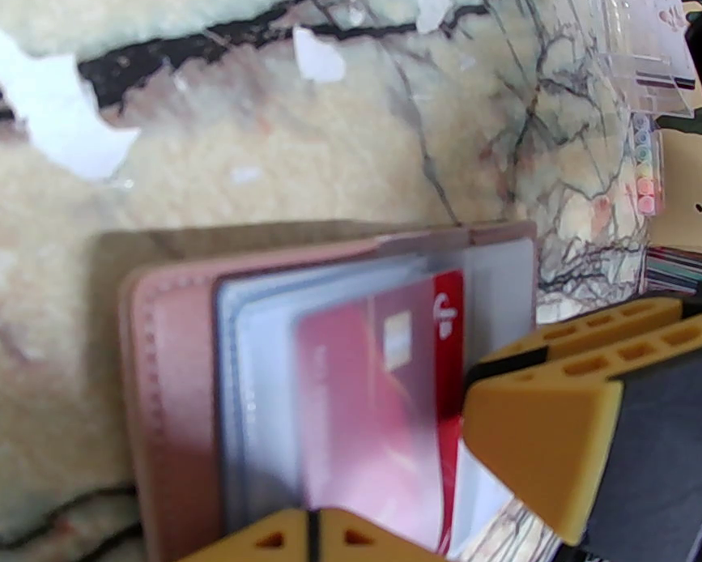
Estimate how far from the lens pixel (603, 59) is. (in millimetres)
329 mm.
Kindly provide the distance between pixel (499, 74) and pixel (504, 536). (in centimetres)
19.2 cm.
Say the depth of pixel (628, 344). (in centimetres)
10.6 cm.
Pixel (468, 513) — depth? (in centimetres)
14.8 cm.
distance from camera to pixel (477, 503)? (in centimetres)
15.3 cm.
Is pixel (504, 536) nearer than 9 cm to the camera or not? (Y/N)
N.
